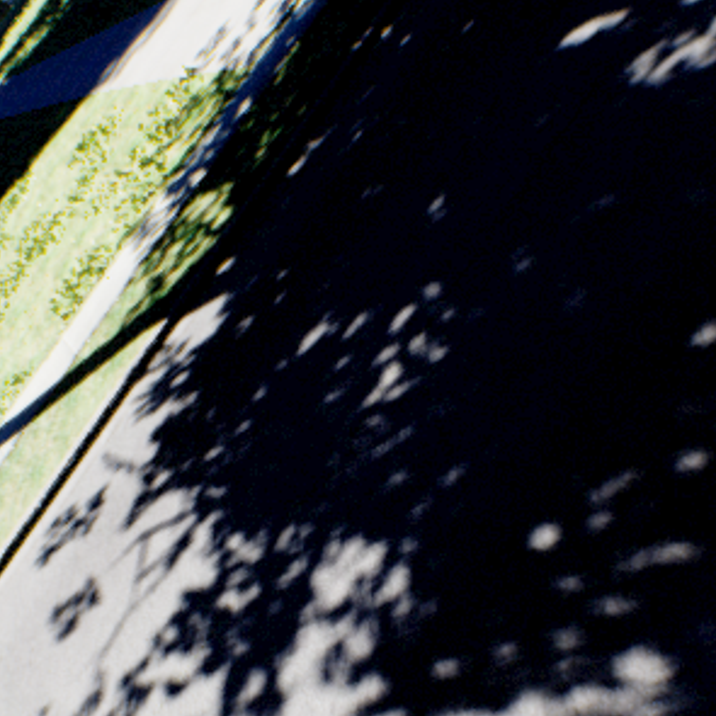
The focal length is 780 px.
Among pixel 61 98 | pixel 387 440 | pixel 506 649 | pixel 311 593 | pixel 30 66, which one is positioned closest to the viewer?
pixel 506 649

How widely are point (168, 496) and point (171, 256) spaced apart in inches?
170

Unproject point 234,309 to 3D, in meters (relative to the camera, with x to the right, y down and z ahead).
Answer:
(-1.35, -0.47, 8.73)

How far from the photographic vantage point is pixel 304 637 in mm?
5053

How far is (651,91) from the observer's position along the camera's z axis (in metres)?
5.83

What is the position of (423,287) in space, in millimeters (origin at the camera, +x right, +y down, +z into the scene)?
(537, -527, 6420)

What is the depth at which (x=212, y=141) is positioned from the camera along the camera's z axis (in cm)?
1223

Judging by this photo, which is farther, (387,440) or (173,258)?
(173,258)

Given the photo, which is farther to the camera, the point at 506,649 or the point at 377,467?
the point at 377,467

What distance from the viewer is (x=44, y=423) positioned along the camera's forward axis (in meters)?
10.7

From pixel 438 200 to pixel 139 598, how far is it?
439 cm

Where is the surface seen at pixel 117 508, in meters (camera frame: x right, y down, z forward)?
(-2.50, 1.61, 8.03)

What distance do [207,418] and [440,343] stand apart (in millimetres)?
2925

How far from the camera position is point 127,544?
7.45m

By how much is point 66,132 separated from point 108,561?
17.6 metres

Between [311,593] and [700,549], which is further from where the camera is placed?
[311,593]

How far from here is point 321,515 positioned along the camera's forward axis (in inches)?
223

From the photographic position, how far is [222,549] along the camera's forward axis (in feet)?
20.6

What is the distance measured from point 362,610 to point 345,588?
0.26 metres

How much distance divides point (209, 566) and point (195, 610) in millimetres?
378

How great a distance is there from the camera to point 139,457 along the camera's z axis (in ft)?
27.4

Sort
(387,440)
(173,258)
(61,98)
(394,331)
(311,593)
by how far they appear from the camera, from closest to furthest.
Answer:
(311,593)
(387,440)
(394,331)
(173,258)
(61,98)

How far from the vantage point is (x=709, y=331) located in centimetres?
428
